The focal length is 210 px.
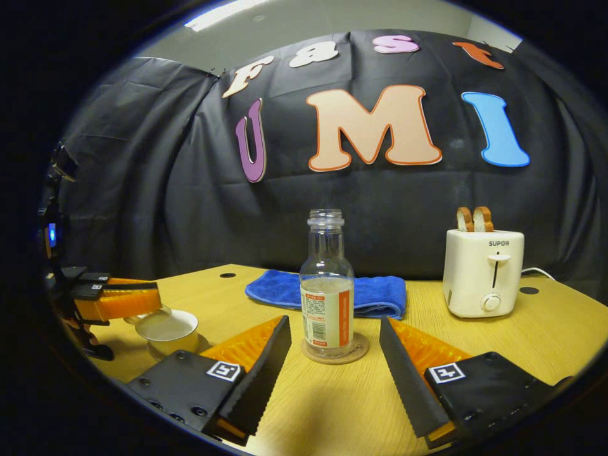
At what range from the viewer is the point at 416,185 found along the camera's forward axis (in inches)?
16.04

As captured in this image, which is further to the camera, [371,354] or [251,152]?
[251,152]

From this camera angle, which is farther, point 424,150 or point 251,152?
point 251,152

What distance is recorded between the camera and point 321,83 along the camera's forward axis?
0.519m

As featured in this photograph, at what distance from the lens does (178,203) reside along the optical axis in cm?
78.4

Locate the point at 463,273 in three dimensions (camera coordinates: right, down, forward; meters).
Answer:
(0.225, 0.075, 0.215)

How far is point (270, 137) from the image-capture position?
0.625 m

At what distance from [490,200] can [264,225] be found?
0.660 meters

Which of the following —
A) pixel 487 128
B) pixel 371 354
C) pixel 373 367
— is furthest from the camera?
pixel 487 128

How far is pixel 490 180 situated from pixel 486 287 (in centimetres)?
31.0

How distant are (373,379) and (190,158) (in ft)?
3.412

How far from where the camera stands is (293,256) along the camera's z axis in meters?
0.627

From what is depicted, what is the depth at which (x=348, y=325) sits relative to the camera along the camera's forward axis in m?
0.186

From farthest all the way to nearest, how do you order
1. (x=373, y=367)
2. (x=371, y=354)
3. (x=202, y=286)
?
(x=202, y=286)
(x=371, y=354)
(x=373, y=367)

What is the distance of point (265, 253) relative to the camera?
27.03 inches

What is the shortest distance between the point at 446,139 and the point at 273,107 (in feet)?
1.957

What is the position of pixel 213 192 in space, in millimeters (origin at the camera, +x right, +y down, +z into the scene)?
(-394, -169, 797)

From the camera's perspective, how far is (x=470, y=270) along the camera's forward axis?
204mm

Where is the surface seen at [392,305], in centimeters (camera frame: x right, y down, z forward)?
(13.1, 13.5, 26.4)

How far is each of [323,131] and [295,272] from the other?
49.2 cm

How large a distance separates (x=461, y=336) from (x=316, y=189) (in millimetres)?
506

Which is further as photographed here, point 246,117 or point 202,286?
point 246,117

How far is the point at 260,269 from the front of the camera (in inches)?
28.05
